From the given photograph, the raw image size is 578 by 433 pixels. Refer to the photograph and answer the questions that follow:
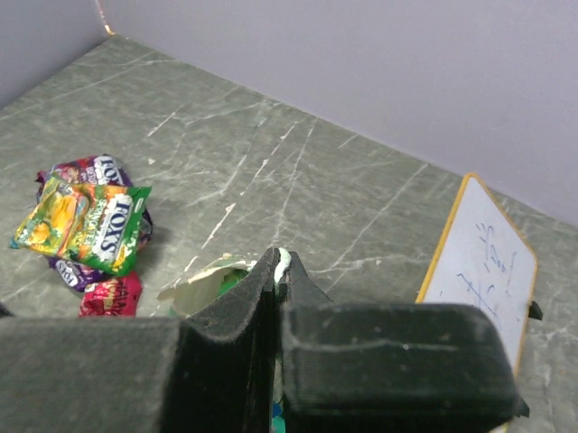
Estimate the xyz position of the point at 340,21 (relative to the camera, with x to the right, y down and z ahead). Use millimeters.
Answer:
(74, -316, 576)

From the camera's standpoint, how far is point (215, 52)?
2.461 feet

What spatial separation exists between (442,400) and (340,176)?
2.095 feet

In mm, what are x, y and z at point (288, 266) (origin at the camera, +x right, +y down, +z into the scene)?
(-3, 19, 127)

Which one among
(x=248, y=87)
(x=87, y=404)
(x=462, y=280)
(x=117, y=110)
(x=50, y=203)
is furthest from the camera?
(x=248, y=87)

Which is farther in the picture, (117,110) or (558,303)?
(117,110)

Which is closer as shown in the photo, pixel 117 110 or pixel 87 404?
pixel 87 404

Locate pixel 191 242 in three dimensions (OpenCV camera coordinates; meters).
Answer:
(-0.167, 0.045, 0.565)

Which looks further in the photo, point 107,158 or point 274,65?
point 274,65

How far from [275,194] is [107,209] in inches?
10.49

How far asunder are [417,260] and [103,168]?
1.770 feet

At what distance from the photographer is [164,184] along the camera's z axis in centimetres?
61.9

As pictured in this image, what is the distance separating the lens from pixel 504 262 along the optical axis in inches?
20.39

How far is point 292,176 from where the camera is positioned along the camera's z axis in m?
0.655

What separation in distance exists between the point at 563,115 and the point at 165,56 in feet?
2.566

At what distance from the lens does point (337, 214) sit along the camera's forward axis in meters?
0.619

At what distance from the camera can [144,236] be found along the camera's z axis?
531mm

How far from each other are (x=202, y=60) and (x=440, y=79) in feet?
1.657

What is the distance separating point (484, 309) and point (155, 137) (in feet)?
2.034

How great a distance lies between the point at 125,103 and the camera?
28.19 inches

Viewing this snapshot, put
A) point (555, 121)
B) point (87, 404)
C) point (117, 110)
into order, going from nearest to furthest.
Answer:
1. point (87, 404)
2. point (555, 121)
3. point (117, 110)

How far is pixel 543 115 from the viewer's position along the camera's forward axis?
539 millimetres

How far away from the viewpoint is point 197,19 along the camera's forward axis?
708 mm
